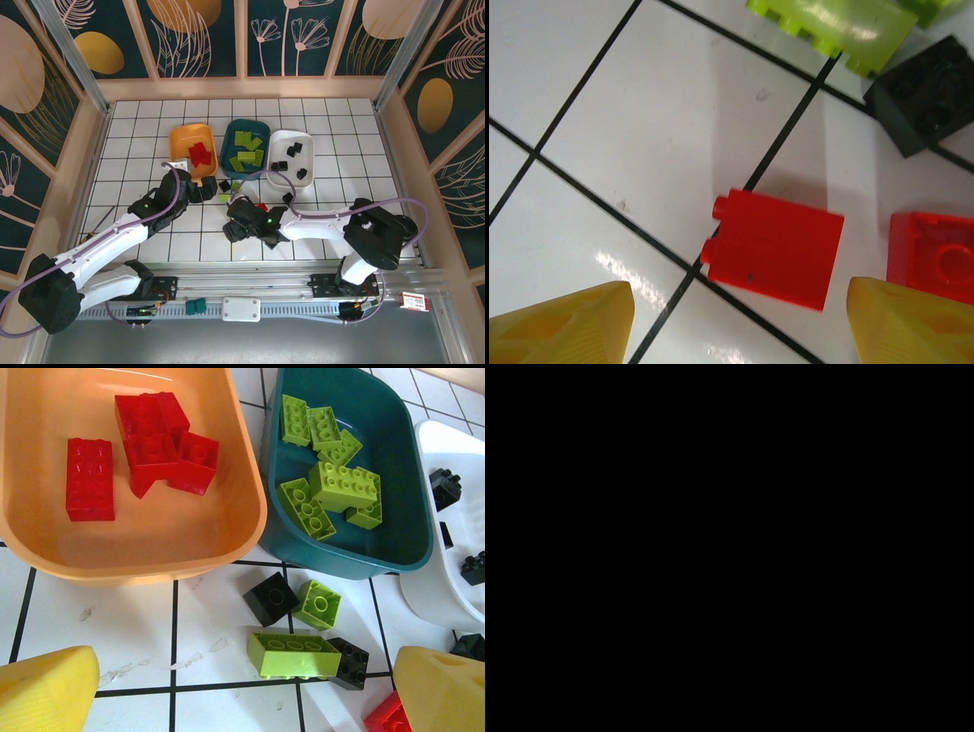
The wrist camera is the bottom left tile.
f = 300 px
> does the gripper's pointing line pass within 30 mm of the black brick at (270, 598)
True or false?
false
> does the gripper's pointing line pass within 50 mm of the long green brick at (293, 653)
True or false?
false
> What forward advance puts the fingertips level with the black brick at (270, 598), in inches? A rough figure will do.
5 in
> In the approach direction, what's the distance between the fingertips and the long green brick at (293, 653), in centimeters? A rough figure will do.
9 cm
